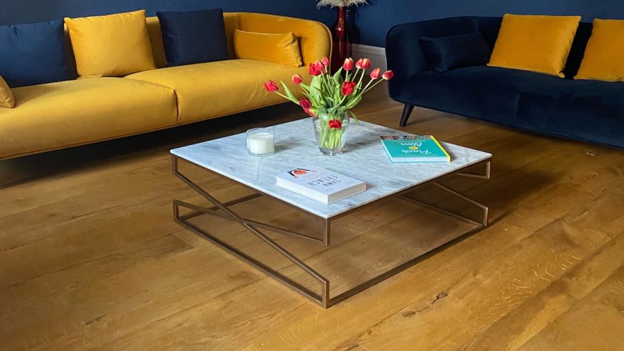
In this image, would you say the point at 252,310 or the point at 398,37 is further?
the point at 398,37

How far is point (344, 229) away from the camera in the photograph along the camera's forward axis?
2434 mm

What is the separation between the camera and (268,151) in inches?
90.3

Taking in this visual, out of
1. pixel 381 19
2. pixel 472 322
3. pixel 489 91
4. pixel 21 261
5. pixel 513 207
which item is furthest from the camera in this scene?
pixel 381 19

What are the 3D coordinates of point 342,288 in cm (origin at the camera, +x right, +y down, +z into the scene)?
(11, 39, 200)

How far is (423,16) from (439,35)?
130cm

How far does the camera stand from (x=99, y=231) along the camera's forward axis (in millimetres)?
2395

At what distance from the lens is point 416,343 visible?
1711mm

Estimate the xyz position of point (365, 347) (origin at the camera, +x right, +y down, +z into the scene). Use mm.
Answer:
(156, 507, 1688)

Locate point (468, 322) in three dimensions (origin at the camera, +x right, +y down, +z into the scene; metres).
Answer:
(0.49, 0.46, 1.81)

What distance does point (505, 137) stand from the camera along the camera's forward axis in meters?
3.79

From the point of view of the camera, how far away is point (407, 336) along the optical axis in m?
1.74

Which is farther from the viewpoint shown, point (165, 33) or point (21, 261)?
point (165, 33)

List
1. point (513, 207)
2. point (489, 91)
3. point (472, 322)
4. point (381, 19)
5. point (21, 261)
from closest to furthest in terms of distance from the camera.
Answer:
point (472, 322) → point (21, 261) → point (513, 207) → point (489, 91) → point (381, 19)

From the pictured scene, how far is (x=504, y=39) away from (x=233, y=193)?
238 centimetres

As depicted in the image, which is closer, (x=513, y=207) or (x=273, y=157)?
(x=273, y=157)

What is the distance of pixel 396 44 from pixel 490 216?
5.53 feet

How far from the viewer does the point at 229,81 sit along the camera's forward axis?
3.46 metres

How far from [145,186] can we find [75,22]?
1261 millimetres

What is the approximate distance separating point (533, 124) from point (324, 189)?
6.57 ft

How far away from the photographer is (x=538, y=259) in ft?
7.22

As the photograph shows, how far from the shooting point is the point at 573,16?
3.95 metres

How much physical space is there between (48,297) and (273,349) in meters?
0.81
